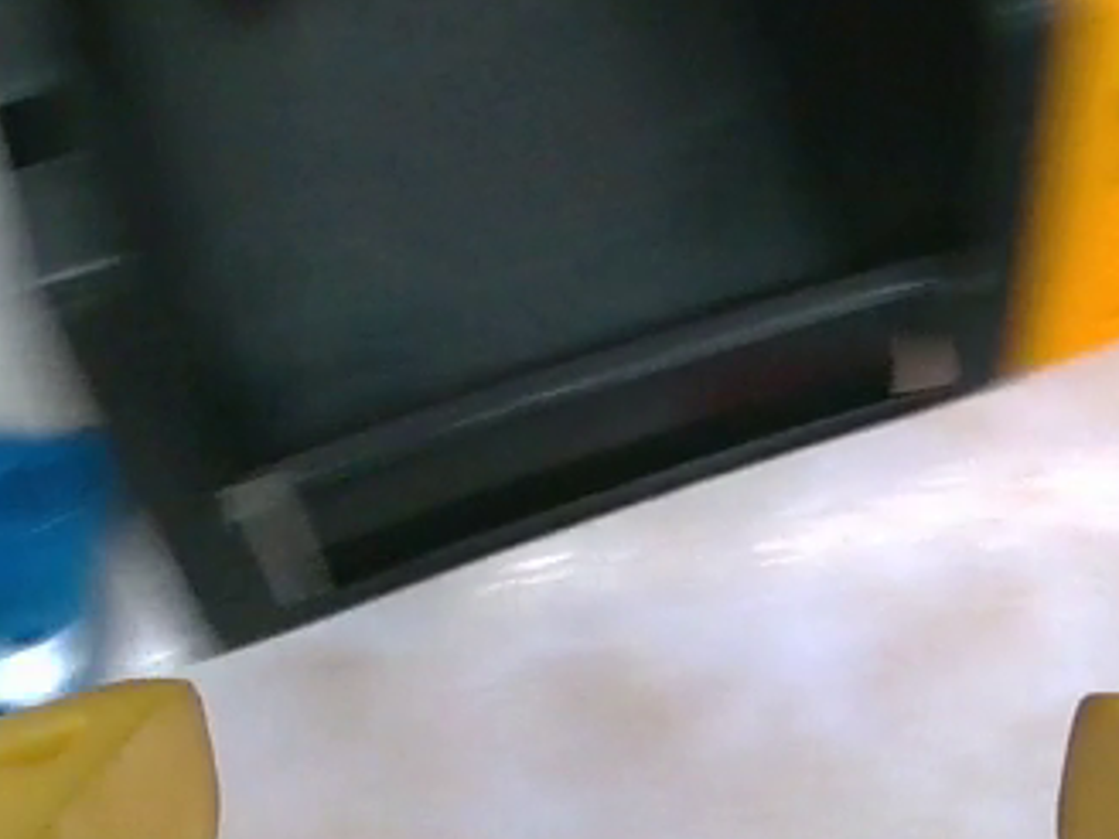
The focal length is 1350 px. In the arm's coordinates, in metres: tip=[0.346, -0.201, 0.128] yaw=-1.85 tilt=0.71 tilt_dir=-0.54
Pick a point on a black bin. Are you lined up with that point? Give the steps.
Black bin: at (520, 121)
Going straight down, the gripper lands at: (471, 661)
Offset right in the image ≈ 0.005 m
Offset up in the image ≈ 0.086 m
Image right, in the arm's axes = (cos(yaw), sin(yaw)) = (cos(-1.85), sin(-1.85)) = (-0.276, -0.961)
Image up, in the arm's axes = (-sin(yaw), cos(yaw)) = (0.961, -0.276)
Move = offset right × image right + offset up × image up = 0.005 × (-0.276, -0.961) + 0.086 × (0.961, -0.276) = (0.081, -0.029) m
Goal = tip + move = (0.346, -0.201) + (0.081, -0.029) = (0.427, -0.230) m
Distance to move = √(0.081² + (-0.029)²) = 0.086 m
Lined up (within 0.02 m)? 0.086 ≥ 0.02, so no
